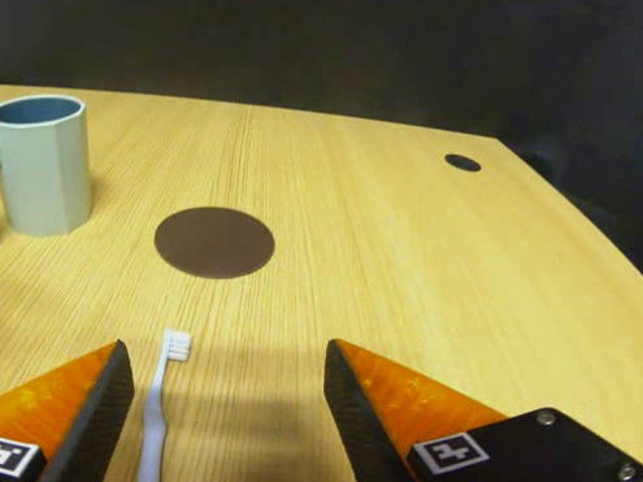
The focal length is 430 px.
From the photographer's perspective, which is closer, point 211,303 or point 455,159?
point 211,303

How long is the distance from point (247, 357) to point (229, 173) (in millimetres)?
237

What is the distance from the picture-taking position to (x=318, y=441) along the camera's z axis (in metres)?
0.191

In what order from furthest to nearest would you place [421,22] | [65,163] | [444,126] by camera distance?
1. [444,126]
2. [421,22]
3. [65,163]

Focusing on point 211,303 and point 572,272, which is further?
point 572,272

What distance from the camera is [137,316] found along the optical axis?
0.231 meters

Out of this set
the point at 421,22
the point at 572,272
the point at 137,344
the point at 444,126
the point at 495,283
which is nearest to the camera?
the point at 137,344

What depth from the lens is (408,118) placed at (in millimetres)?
617

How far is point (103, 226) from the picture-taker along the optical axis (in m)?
0.290

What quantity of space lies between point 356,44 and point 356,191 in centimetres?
27.4

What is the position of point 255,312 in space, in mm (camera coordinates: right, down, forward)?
(-40, 52, 258)

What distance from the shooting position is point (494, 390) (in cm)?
23.4

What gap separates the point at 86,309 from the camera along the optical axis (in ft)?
0.731

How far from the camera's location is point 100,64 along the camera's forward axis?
0.526 metres

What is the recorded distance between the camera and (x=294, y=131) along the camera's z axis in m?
0.524

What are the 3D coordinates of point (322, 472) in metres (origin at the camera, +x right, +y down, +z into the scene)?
(0.009, 0.130, 0.176)

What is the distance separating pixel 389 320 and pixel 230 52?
1.563 feet

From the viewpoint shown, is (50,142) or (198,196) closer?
(50,142)

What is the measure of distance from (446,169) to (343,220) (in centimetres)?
21.1

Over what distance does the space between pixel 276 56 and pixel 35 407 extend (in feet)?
1.870

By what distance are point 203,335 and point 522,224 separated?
1.152 feet

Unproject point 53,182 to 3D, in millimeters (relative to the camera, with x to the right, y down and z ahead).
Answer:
(-182, -40, 240)

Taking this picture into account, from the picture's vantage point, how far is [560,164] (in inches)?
26.37
